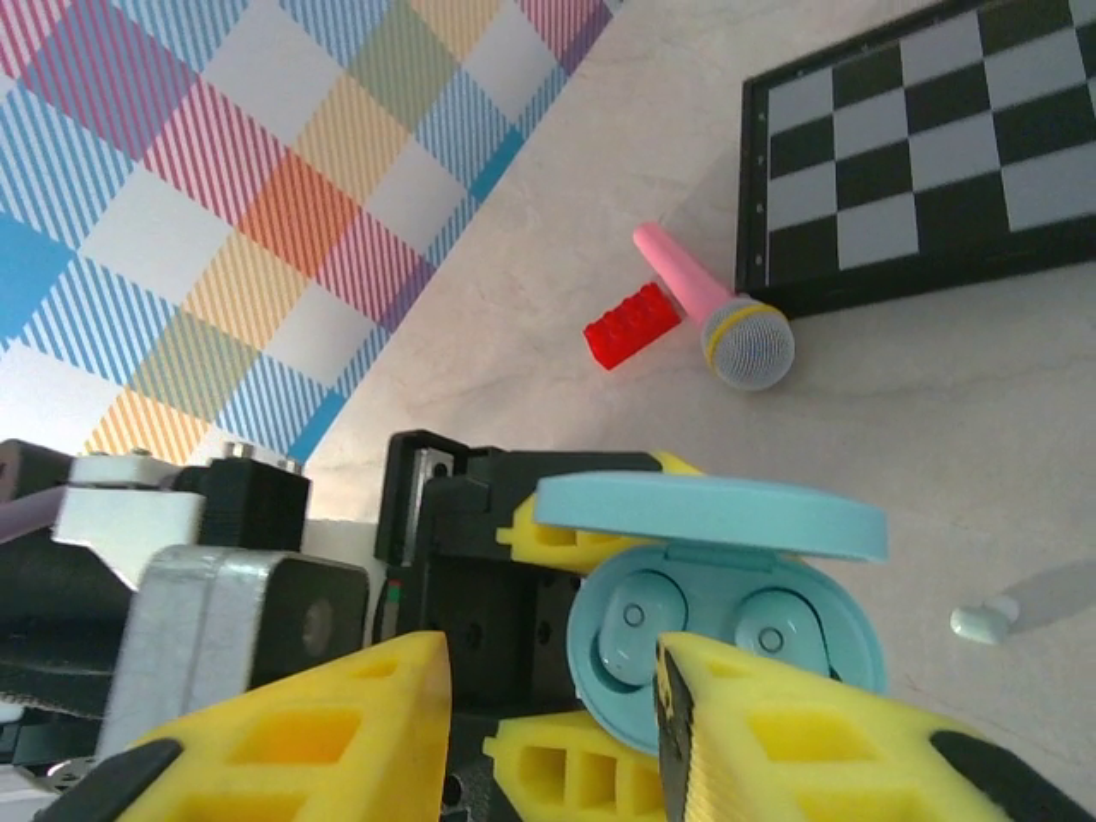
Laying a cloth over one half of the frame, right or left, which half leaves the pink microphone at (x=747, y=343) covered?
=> right
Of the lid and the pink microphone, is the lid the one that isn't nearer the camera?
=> no
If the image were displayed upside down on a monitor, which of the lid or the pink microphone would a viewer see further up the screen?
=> the lid
